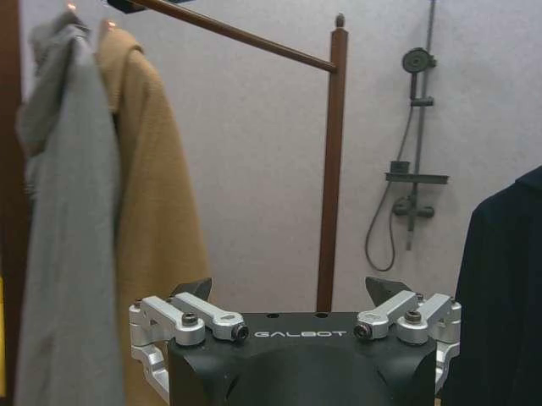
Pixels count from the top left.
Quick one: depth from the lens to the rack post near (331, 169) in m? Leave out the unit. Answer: 0.96
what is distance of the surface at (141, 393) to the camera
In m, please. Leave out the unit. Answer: 0.38
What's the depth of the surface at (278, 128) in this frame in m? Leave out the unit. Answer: 1.96
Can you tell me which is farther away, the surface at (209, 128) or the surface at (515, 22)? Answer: surface at (209, 128)
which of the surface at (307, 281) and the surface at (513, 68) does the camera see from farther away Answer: surface at (307, 281)
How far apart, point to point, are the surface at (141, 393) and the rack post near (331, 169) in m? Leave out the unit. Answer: 0.74
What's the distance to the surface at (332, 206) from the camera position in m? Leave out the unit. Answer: 1.00
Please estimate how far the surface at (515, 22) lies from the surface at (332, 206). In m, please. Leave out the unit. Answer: 1.30
